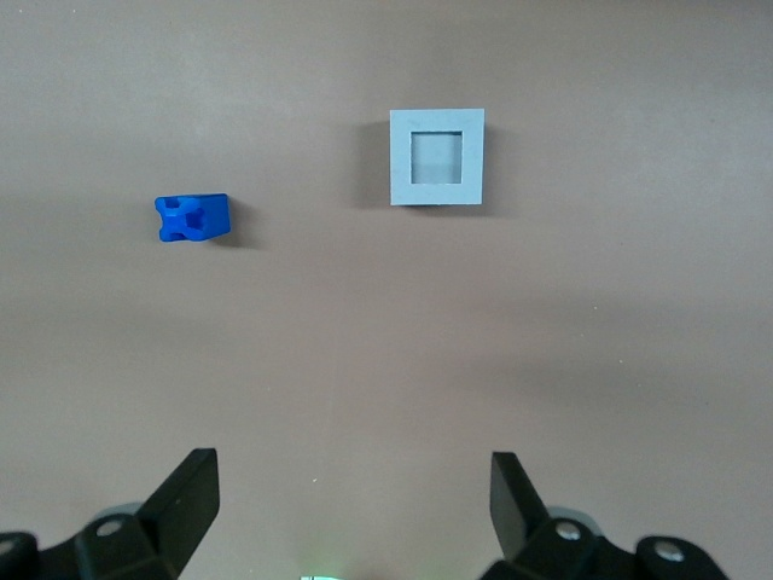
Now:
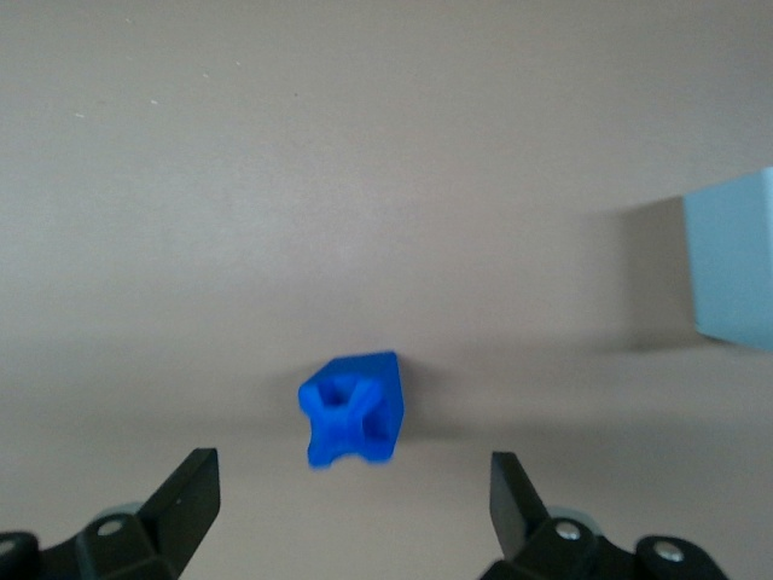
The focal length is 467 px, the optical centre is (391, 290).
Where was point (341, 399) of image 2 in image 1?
[177, 205]
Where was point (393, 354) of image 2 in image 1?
[225, 195]
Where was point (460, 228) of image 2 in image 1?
[268, 124]
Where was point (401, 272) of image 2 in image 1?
[232, 146]
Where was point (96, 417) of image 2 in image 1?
[40, 218]
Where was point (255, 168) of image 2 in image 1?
[144, 69]
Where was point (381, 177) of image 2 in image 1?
[222, 85]
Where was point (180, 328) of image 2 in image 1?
[95, 166]
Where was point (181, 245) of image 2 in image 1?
[95, 113]
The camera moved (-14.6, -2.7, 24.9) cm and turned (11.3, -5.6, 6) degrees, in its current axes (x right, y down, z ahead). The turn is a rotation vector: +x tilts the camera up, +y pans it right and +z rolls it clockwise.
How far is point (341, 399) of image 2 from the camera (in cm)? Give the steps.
Match in image 1: (177, 205)
Lens distortion: small
Without the rotation = (177, 205) rotated by (-11.3, 5.6, -6) degrees = (230, 319)
Disparity in x = 230 - 341 = -111 px
Pixels from centre = 230 - 391 = -161 px
Depth = (focal length · move right - pixels from centre · move ahead) / disparity = (467 · (-14.6) - (-161) · 24.9) / (-111) = (-6818.2 - (-4008.9)) / (-111) = -2809.3 / (-111) = 25.3 cm
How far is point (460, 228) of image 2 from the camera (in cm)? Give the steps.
Match in image 1: (268, 124)
Lens distortion: small
Without the rotation = (268, 124) rotated by (-11.3, 5.6, -6) degrees = (309, 235)
Disparity in x = 309 - 460 = -151 px
Pixels from centre = 309 - 391 = -82 px
Depth = (focal length · move right - pixels from centre · move ahead) / disparity = (467 · (-14.6) - (-82) · 24.9) / (-151) = (-6818.2 - (-2041.8)) / (-151) = -4776.4 / (-151) = 31.6 cm
